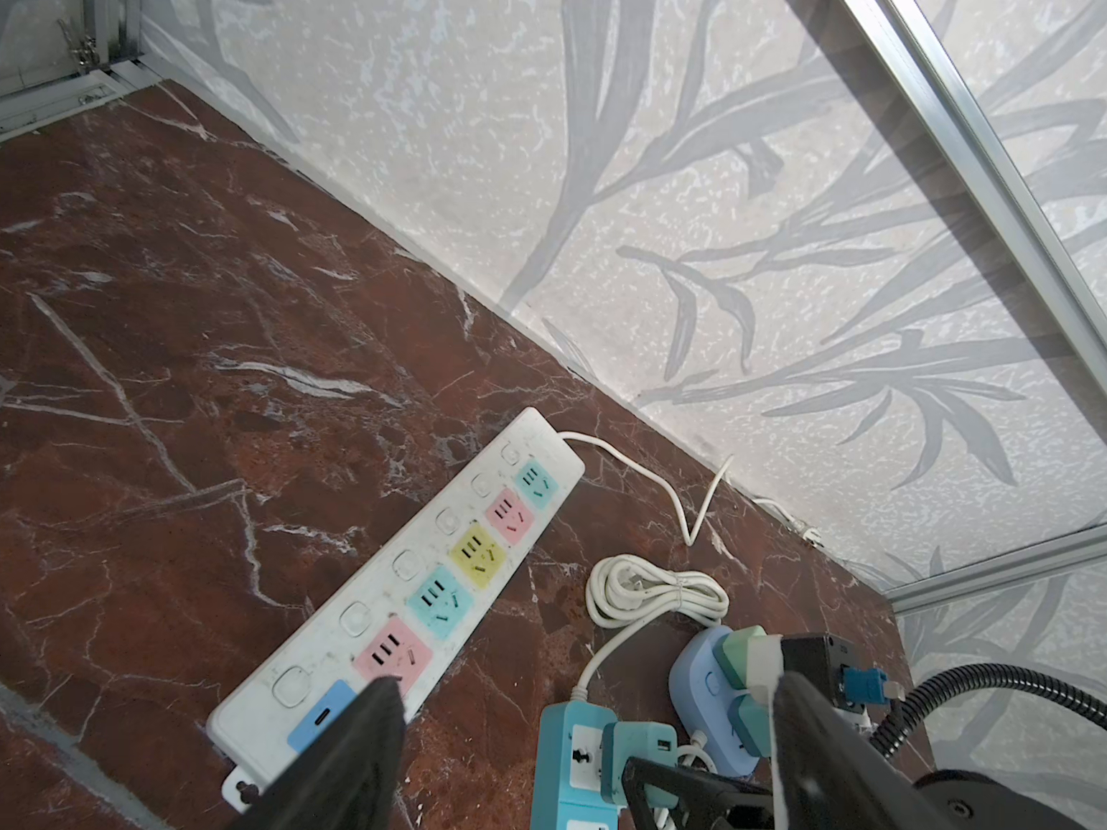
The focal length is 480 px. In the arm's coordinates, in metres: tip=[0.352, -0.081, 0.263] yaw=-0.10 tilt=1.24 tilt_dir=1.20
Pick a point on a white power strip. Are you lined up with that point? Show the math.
White power strip: at (397, 623)
Where the gripper would land, going straight down: (273, 799)
Gap right in the picture ≈ 0.032 m
Gap up in the picture ≈ 0.082 m
Picture right, in the arm's axes = (cos(yaw), sin(yaw)) = (cos(-0.10), sin(-0.10)) = (0.995, -0.100)
Picture up, in the arm's axes = (-sin(yaw), cos(yaw)) = (0.100, 0.995)
Move = gap right × picture right + gap up × picture up = 0.032 × (0.995, -0.100) + 0.082 × (0.100, 0.995) = (0.040, 0.078) m
New position = tip + move = (0.352, -0.081) + (0.040, 0.078) = (0.392, -0.003) m
Distance to move = √(0.040² + 0.078²) = 0.088 m
Lined up (within 0.02 m)? 0.088 ≥ 0.02, so no
